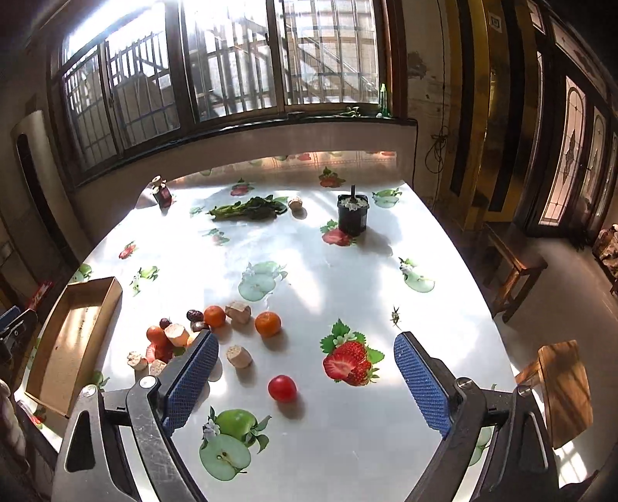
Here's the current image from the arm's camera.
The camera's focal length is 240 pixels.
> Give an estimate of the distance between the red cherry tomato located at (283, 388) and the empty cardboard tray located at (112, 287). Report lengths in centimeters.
37.9 centimetres
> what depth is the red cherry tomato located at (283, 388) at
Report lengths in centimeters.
22.2 centimetres
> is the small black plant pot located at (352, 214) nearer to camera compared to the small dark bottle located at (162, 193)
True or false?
true
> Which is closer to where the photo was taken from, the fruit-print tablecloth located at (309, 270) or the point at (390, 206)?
the fruit-print tablecloth located at (309, 270)
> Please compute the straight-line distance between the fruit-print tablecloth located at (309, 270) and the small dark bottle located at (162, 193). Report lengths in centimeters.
60.7 centimetres
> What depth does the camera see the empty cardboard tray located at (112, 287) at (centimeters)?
34.4 centimetres
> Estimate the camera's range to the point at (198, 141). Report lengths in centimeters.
116.8 centimetres
